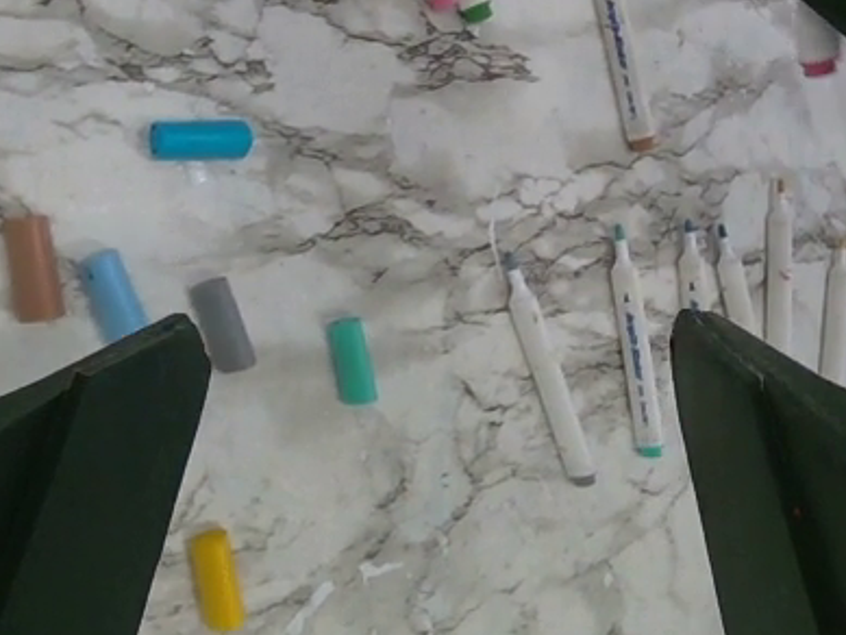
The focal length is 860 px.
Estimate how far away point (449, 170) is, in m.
0.34
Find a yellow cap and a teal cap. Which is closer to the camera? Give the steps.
Yellow cap: pixel (212, 551), depth ≈ 27.6 cm
Teal cap: pixel (346, 338), depth ≈ 30.6 cm
Compare the depths: 27.6 < 30.6
Closer: yellow cap
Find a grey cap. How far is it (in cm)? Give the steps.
Location: (220, 320)
Endpoints: (206, 280), (238, 370)
Span in the image = sqrt((238 - 206)^2 + (370 - 280)^2) = 96 px
Actual span ≈ 3.2 cm
Depth = focal length * actual span / span in the image = 860 * 3.2 / 96 = 28.7 cm
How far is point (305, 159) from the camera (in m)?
0.30
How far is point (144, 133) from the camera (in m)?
0.27
